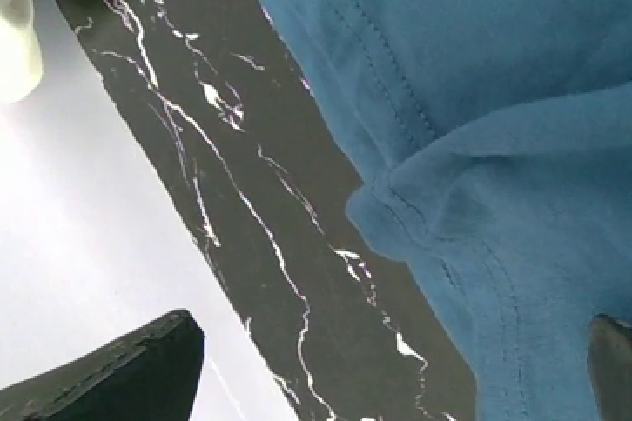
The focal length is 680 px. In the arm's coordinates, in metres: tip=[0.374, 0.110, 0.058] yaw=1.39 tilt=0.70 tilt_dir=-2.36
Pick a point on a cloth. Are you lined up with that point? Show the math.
Cloth: pixel (631, 66)
Going straight down, the gripper lands at: (461, 275)
Offset right in the picture ≈ 0.028 m
Offset up in the picture ≈ 0.053 m
Picture right, in the arm's axes = (cos(yaw), sin(yaw)) = (cos(1.39), sin(1.39)) = (0.180, 0.984)
Picture up, in the arm's axes = (-sin(yaw), cos(yaw)) = (-0.984, 0.180)
Move = offset right × picture right + offset up × picture up = 0.028 × (0.180, 0.984) + 0.053 × (-0.984, 0.180) = (-0.047, 0.037) m
Goal = tip + move = (0.374, 0.110) + (-0.047, 0.037) = (0.327, 0.147) m
Distance to move = √((-0.047)² + 0.037²) = 0.060 m
Lined up (within 0.02 m)? 0.060 ≥ 0.02, so no
